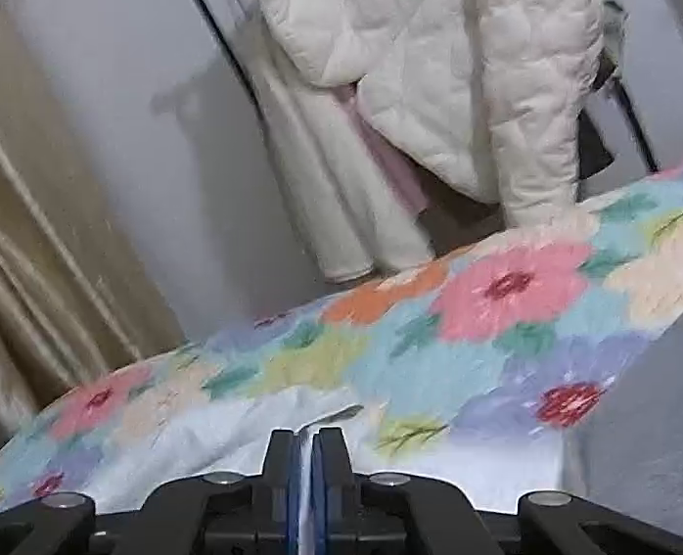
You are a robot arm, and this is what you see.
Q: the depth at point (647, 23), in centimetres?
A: 108.1
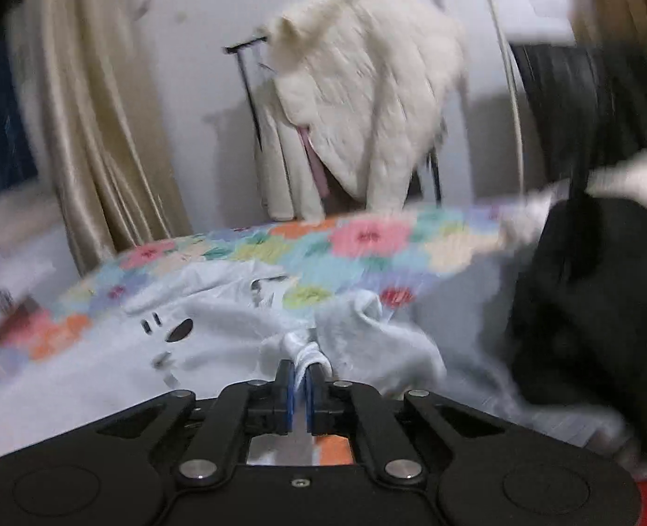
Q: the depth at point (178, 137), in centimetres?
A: 138.2
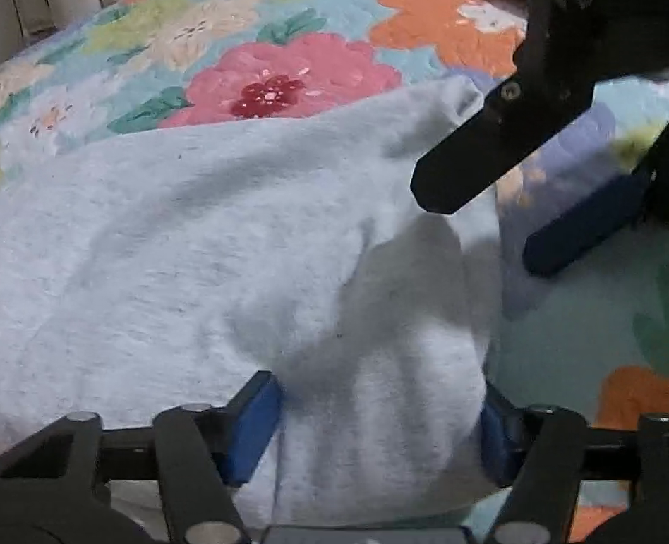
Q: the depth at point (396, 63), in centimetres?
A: 30.1
